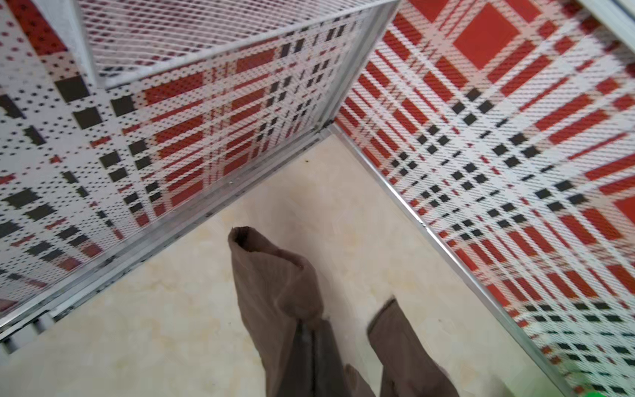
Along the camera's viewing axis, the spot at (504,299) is 68 centimeters out.
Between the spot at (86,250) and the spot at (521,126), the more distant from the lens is the spot at (521,126).
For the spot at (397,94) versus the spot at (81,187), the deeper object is the spot at (397,94).
